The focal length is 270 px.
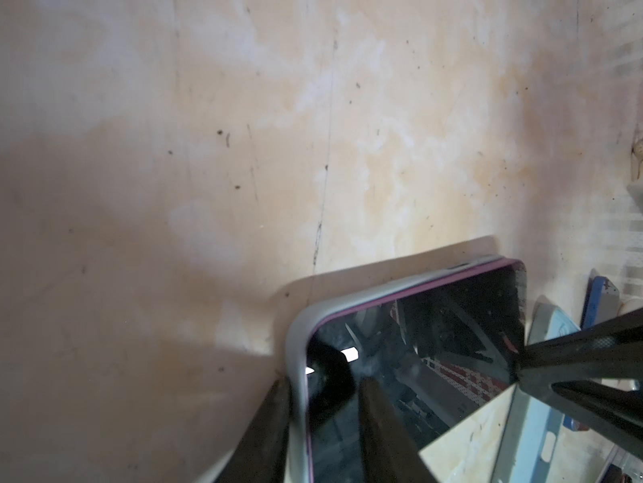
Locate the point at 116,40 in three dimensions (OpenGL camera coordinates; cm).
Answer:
(-5.1, 4.7, -6.8)

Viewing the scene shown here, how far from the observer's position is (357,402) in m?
0.10

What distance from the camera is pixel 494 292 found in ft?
0.47

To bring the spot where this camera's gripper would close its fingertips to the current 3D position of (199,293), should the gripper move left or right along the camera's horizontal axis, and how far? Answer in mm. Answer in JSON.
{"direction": "left", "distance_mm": 37}

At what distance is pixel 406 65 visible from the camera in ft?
0.39

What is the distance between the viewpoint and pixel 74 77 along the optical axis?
0.06 m

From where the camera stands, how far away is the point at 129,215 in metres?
0.07

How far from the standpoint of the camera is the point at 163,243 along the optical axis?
77 mm

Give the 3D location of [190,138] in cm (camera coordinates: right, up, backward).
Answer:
(-3.7, 2.8, -7.8)

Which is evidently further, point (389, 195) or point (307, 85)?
point (389, 195)

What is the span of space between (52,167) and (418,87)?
0.439ft

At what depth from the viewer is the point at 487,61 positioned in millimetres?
152

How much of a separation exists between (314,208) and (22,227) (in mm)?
76

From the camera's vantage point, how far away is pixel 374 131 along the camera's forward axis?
112 millimetres

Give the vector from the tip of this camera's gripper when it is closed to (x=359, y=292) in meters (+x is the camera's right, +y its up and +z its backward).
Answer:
(0.015, 0.030, -0.018)

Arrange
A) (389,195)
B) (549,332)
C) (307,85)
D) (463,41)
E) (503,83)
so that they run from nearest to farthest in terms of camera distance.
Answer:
(307,85) < (389,195) < (463,41) < (503,83) < (549,332)

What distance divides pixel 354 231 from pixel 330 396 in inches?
2.24

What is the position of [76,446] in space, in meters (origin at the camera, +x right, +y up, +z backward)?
(-0.062, -0.048, -0.070)

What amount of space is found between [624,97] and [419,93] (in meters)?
0.36

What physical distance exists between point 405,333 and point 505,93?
15.5cm

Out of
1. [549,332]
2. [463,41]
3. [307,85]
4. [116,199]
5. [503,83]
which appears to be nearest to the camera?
[116,199]

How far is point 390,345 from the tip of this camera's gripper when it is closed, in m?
0.03

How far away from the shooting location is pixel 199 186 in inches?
3.15

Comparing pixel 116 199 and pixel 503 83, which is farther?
pixel 503 83

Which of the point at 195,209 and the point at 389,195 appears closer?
the point at 195,209

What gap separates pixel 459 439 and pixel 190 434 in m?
0.16

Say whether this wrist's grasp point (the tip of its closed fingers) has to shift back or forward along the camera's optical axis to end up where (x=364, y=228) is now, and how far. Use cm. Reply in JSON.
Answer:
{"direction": "forward", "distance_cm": 1.9}
